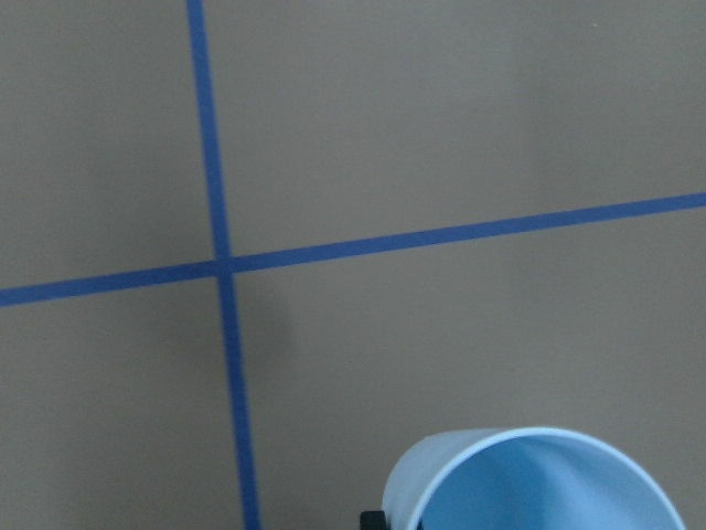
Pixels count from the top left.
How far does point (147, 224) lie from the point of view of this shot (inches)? Depth: 12.2 inches.
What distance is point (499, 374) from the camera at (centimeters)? 33.7 centimeters.
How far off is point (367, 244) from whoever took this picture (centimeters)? Approximately 32.8 centimeters.
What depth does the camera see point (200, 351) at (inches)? Somewhere near 12.2 inches.
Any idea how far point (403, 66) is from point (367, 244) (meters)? My estimate is 0.119 meters.
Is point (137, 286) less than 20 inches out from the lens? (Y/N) Y.
